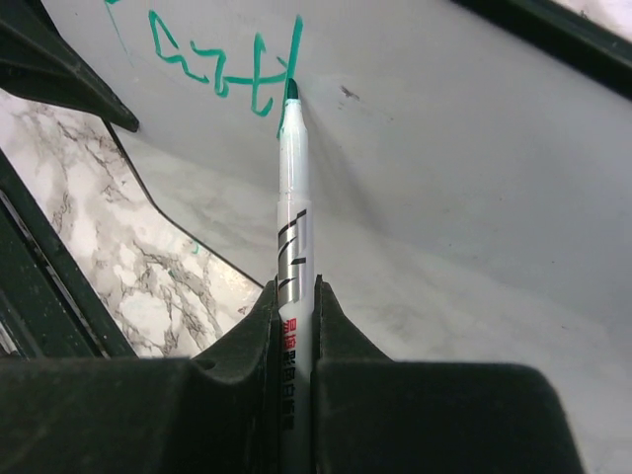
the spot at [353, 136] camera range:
12.7 centimeters
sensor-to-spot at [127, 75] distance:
18.1 centimeters
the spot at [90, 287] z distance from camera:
37.8 centimeters
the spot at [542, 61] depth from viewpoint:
7.9 centimeters
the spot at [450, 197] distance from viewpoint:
12.5 centimeters
